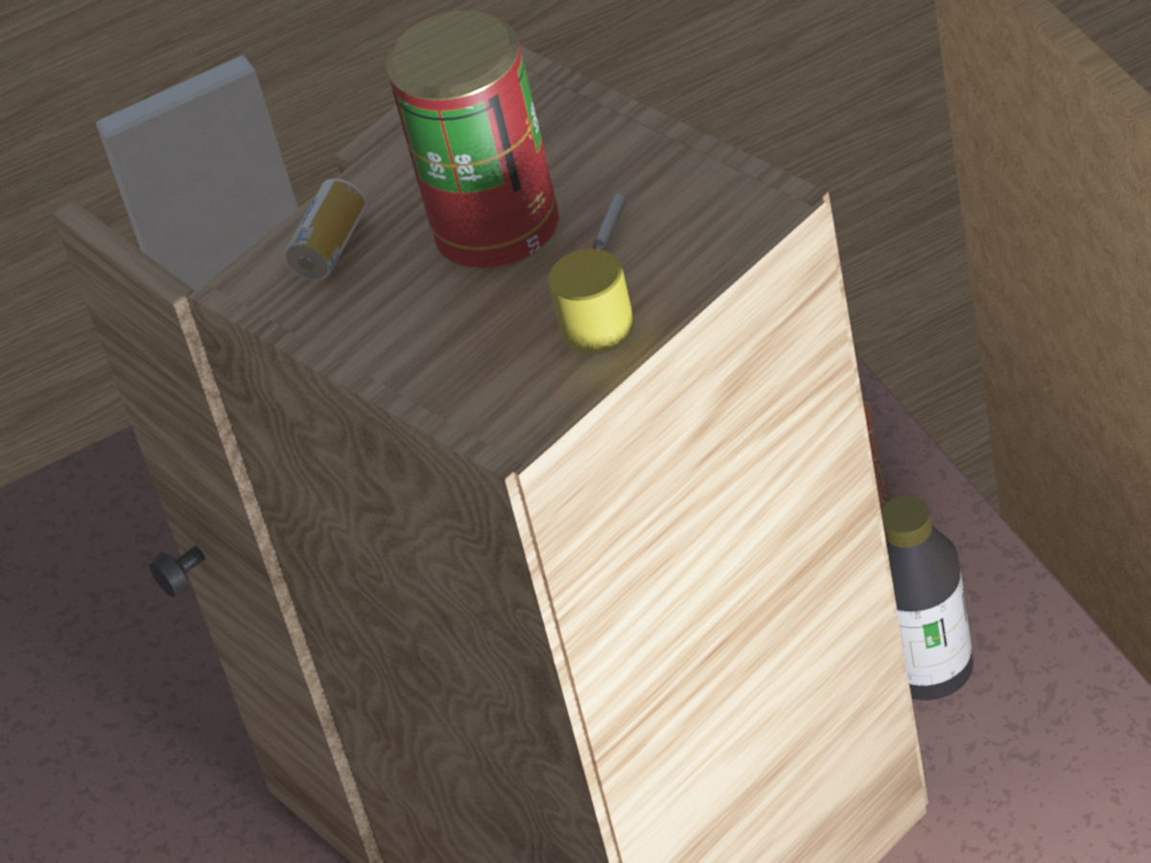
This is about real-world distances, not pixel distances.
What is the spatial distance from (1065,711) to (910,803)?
4.95 inches

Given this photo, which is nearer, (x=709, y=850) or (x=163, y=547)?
(x=709, y=850)

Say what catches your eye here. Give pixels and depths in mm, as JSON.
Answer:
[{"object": "battery", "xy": [325, 229], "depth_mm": 1787}, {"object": "bottle", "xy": [927, 600], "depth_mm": 2120}]

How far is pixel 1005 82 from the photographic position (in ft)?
8.397

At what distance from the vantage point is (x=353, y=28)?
4.267 meters

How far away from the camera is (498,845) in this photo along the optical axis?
198.8cm

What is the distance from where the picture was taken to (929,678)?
2170 mm

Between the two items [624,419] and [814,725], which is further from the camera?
[814,725]

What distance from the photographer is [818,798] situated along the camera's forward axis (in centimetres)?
201.9

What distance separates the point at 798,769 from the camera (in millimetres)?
1988

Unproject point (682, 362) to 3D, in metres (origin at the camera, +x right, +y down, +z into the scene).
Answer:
(0.053, -0.034, 1.737)

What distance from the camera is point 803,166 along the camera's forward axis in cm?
394.8

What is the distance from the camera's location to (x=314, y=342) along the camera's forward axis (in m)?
1.765

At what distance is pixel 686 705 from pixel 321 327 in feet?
0.954

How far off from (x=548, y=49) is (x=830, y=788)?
2.255 m

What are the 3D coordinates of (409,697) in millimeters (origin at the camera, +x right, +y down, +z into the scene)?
(-92, 147, 1941)

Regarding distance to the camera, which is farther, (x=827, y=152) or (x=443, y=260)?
(x=827, y=152)

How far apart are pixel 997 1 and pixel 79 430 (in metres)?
1.620
